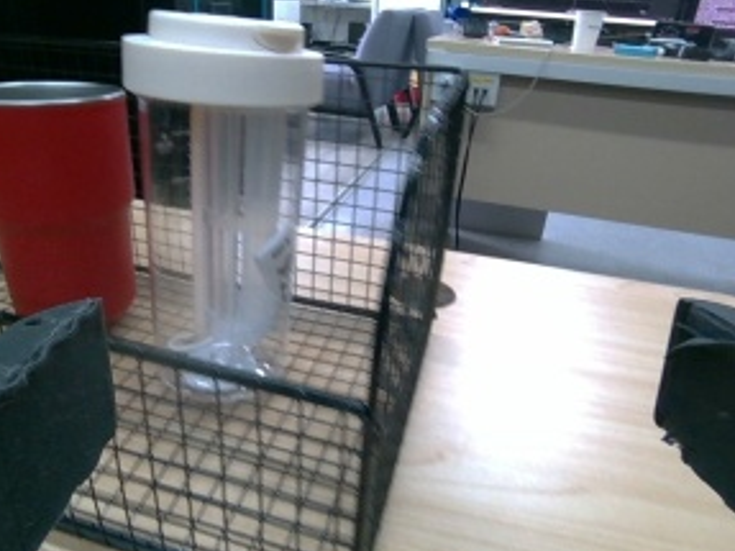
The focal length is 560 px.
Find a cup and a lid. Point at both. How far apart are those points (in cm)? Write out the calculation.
Cup: pixel (42, 129), depth ≈ 26.7 cm
Lid: pixel (218, 60), depth ≈ 20.6 cm
Difference across the image ≈ 9.9 cm
Depth difference = 26.7 − 20.6 = 6.1 cm
Straight-line distance = √(difference across the image² + depth difference²) = √(9.9² + 6.1²) = 11.6 cm
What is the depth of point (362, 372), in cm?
32.6
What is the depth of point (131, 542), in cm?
21.9
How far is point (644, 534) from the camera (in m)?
0.238
